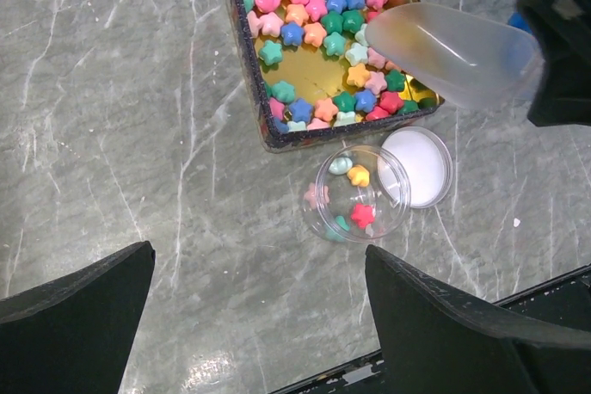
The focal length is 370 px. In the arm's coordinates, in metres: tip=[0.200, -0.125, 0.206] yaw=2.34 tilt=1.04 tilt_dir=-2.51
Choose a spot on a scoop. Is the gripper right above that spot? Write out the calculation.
Scoop: pixel (467, 55)
Going straight down, the gripper lands at: (218, 257)
Error right in the image ≈ 0.151 m
Error up in the image ≈ 0.135 m
Image right, in the arm's axes = (cos(yaw), sin(yaw)) = (cos(2.34), sin(2.34)) = (-0.696, 0.718)
Image up, in the arm's axes = (-sin(yaw), cos(yaw)) = (-0.718, -0.696)
Move = error right * image right + error up * image up = 0.151 * (-0.696, 0.718) + 0.135 * (-0.718, -0.696) = (-0.202, 0.014) m
New position = tip + move = (0.200, -0.125) + (-0.202, 0.014) = (-0.002, -0.111) m
Length of the move = sqrt((-0.202)^2 + 0.014^2) = 0.202 m
Lined up (within 0.02 m)? 0.202 >= 0.02, so no
